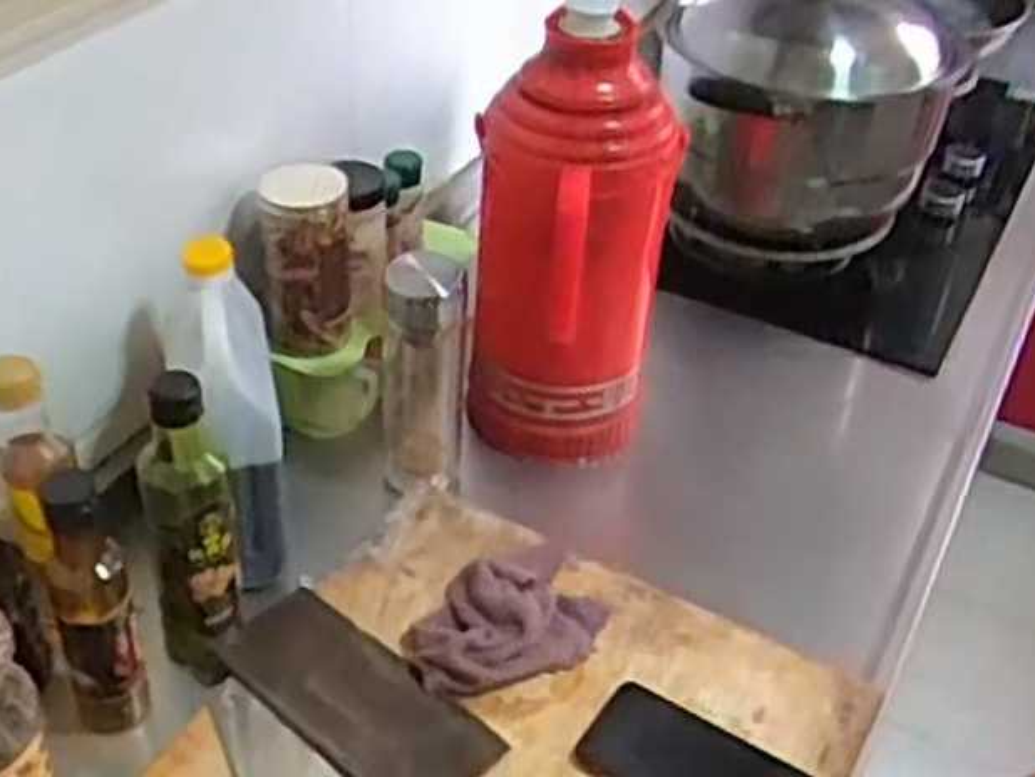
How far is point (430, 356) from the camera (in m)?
0.939
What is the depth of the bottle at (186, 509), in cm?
82.3
